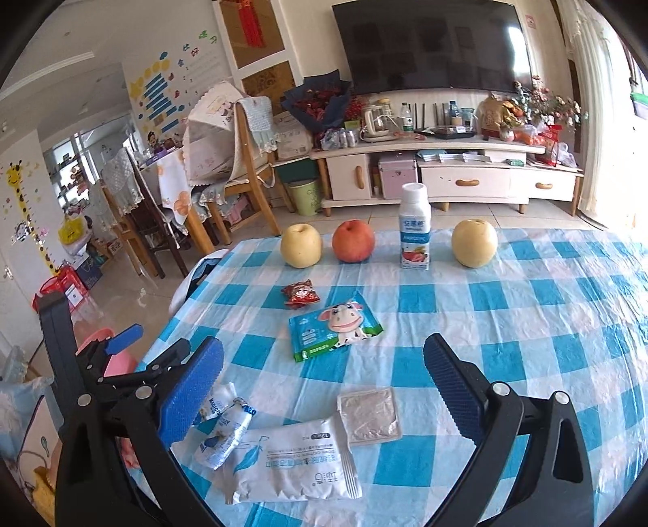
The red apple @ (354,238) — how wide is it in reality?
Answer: about 3.0 inches
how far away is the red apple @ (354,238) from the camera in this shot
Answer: about 16.4 inches
